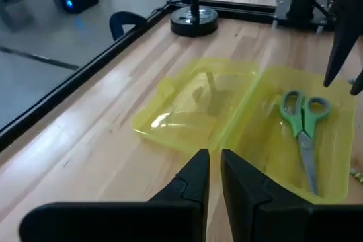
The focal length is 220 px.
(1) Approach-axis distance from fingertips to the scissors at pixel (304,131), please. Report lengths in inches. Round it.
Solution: approx. 8 in
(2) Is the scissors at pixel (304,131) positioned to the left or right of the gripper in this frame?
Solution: right
